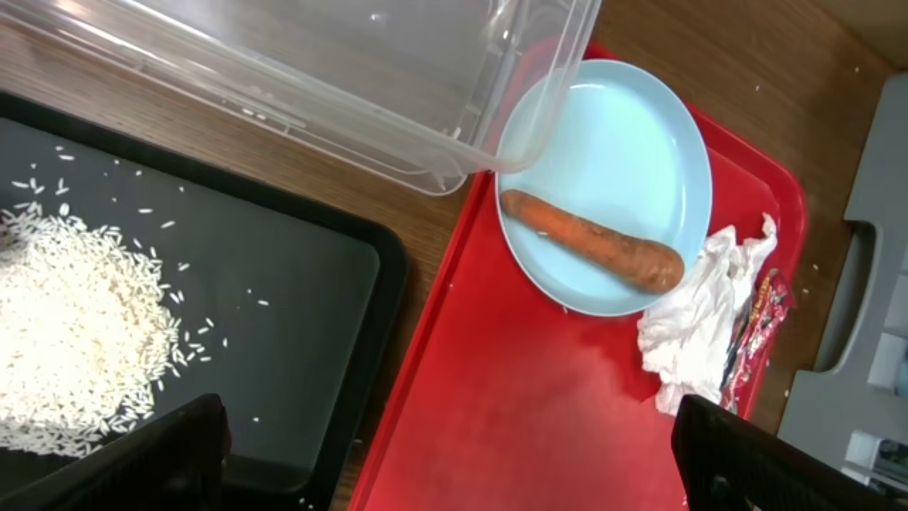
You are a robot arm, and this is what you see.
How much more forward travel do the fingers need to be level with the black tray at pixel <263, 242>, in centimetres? ~18.4 centimetres
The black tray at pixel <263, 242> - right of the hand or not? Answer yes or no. no
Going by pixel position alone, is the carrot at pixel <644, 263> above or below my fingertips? above
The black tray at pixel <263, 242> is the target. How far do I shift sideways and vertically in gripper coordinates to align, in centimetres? 11.6 centimetres to the left / 4.3 centimetres down
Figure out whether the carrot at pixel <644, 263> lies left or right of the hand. right
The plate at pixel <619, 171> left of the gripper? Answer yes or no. no
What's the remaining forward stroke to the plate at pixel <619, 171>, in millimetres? ~276 millimetres
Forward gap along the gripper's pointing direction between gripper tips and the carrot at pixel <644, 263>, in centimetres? ~21.6 centimetres
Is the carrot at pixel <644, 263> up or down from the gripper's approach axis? down
